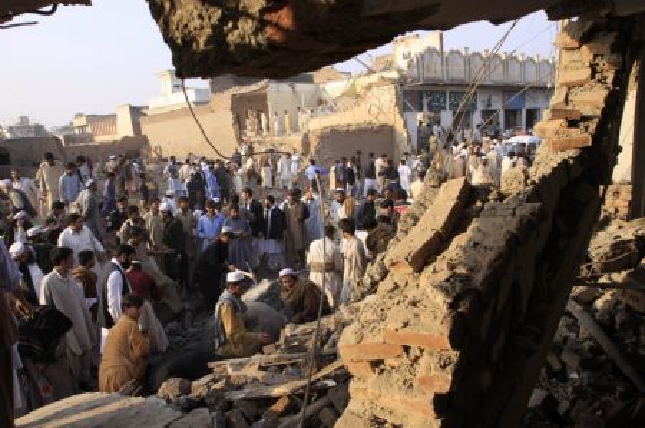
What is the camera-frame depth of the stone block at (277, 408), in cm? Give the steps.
Opposite edges: (265, 418), (291, 395)
Real span parallel to the image plane ≈ 24.8 cm
Apparent span = √((291 − 265)² + (418 − 395)²) = 35 px
Focal length ≈ 550 px
Distance from the camera = focal length × real span / apparent span = 550 × 24.8 / 35 = 389.7 cm
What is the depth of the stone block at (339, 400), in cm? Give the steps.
Opposite edges: (339, 384), (339, 413)
Real span parallel to the image plane ≈ 20.0 cm
Apparent span = 413 − 384 = 29 px
Distance from the camera = focal length × real span / apparent span = 550 × 20.0 / 29 = 379.3 cm
